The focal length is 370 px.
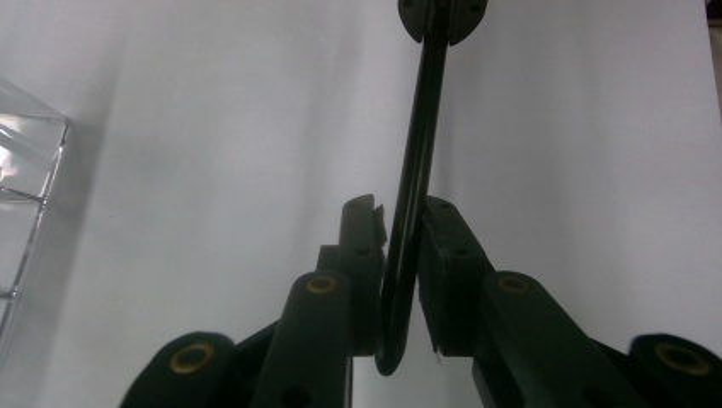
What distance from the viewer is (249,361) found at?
0.061 metres

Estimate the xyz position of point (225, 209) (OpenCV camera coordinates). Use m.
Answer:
(-0.060, 0.003, 0.163)

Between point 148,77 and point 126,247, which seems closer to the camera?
point 126,247

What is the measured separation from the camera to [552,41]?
182 millimetres

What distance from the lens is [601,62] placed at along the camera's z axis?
17.9cm

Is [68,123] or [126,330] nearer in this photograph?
[126,330]

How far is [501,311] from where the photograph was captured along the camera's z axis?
2.46 inches

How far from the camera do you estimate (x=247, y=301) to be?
15.3 centimetres

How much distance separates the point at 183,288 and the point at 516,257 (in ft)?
0.464

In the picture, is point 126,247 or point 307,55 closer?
point 126,247

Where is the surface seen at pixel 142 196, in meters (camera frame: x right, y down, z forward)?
(-0.099, -0.003, 0.166)

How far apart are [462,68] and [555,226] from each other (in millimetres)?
86

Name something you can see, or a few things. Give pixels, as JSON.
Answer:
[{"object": "thin black looped band", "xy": [414, 196]}]

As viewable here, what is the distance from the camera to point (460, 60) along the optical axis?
0.180 m

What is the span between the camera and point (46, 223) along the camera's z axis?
6.43 inches

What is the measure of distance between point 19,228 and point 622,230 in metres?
0.257

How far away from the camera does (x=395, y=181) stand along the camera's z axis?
0.542 ft
